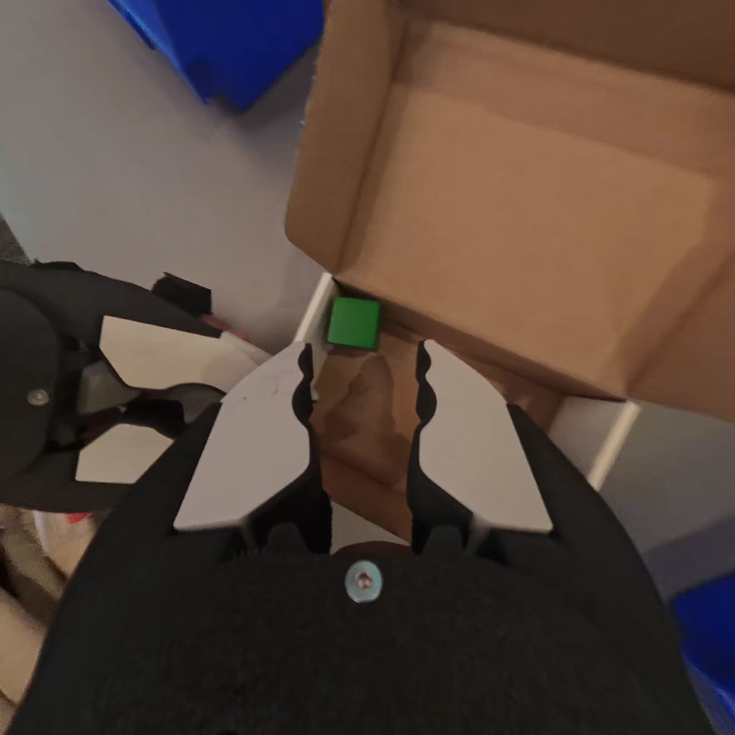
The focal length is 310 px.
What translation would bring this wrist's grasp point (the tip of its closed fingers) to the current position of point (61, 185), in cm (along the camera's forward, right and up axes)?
(10.4, -24.5, 13.6)

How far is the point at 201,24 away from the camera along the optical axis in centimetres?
16.9

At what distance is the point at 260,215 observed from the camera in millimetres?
224

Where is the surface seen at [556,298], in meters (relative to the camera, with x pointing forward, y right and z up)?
(0.130, 0.080, 0.029)

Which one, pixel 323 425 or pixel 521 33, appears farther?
pixel 323 425

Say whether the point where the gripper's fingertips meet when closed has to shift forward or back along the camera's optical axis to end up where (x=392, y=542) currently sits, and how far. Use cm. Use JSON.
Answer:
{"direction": "forward", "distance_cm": 5.6}

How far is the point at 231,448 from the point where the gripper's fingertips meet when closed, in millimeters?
80

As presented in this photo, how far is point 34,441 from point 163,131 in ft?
0.806

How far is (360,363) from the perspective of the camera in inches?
8.21

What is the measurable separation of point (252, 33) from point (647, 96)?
0.219m

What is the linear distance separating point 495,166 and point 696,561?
0.240 m

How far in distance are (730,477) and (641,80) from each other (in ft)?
0.686

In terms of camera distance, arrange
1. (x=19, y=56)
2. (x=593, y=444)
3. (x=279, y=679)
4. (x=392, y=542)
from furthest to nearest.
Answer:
(x=19, y=56) → (x=392, y=542) → (x=593, y=444) → (x=279, y=679)

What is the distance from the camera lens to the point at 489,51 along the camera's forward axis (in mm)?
112

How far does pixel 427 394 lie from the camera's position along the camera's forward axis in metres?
0.098

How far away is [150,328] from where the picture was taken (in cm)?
12.3

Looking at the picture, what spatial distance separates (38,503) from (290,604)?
13.8cm

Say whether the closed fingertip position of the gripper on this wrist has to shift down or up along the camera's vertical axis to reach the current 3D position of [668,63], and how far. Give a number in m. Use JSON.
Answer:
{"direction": "up", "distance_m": 0.086}

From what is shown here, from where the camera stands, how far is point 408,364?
204 millimetres

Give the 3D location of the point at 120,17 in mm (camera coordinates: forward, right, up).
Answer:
(246, -197, 279)

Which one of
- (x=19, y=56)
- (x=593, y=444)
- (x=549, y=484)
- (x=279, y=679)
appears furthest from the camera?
(x=19, y=56)

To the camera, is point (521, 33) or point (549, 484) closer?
point (549, 484)

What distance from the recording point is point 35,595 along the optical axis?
0.787 ft

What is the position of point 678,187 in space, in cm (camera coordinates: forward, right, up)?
(10.8, 10.8, 6.3)

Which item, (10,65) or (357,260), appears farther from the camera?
(10,65)

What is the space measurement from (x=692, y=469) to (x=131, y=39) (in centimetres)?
49.7

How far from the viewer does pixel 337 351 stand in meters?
0.211
